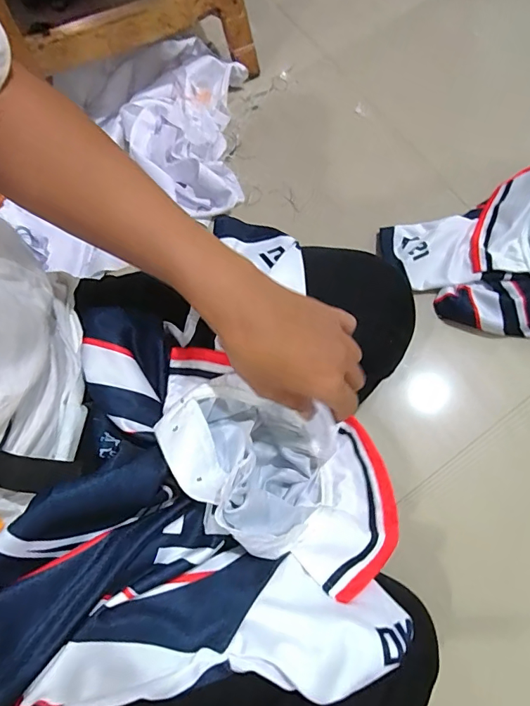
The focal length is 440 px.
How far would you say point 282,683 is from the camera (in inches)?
11.74

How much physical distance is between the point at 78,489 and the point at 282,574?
0.17 m

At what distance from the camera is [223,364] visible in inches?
15.22

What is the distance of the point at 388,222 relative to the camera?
615mm

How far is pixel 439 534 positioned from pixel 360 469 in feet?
0.44

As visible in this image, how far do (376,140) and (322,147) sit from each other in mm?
83

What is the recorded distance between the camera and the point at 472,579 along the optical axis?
0.47 meters

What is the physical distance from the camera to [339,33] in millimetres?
832

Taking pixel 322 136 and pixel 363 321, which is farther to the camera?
pixel 322 136

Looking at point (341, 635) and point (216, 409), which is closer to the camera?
point (341, 635)

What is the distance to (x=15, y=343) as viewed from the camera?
0.32 meters

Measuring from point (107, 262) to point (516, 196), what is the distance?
0.56 m

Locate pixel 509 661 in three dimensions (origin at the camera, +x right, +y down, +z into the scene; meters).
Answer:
(0.270, 0.341, 0.439)

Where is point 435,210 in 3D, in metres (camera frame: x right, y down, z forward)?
(0.241, -0.198, 0.604)

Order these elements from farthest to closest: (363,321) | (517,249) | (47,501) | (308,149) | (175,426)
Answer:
(308,149) > (517,249) > (363,321) > (175,426) > (47,501)

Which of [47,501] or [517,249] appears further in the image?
[517,249]

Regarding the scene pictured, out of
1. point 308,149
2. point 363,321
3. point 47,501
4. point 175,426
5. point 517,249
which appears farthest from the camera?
point 308,149

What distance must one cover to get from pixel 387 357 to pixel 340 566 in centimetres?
21.3

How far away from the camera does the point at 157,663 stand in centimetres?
29.6

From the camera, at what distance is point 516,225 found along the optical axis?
0.56 meters

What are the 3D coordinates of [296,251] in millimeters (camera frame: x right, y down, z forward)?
(35, -101, 452)

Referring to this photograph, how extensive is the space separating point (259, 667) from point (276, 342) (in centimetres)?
22.7

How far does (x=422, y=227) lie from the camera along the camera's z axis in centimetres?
60.4
